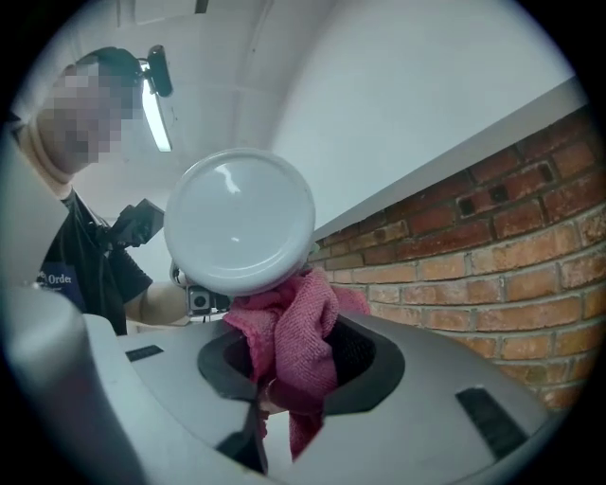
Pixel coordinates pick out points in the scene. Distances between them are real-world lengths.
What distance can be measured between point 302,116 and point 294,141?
0.163m

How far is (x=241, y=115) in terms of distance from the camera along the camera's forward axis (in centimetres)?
139.2

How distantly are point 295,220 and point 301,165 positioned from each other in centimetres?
67.7

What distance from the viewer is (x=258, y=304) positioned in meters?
0.085

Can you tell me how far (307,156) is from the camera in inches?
23.73

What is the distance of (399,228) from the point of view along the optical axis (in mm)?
356

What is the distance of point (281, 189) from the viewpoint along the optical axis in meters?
0.089

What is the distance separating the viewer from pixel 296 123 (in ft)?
2.510

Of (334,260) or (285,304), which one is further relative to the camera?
(334,260)

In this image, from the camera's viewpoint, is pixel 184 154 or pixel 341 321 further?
pixel 184 154

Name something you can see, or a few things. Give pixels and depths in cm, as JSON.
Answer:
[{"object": "bunched pink cloth", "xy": [289, 327], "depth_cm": 7.3}]

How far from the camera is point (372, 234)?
0.444 metres

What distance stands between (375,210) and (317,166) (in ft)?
0.942

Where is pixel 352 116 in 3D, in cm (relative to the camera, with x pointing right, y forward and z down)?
(15.1, 32.8, -36.3)

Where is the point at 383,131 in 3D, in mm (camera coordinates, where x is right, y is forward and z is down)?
(182, 242, -240)

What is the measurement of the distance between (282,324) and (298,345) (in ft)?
0.049

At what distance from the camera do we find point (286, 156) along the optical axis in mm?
925

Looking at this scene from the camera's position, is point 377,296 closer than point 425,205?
No
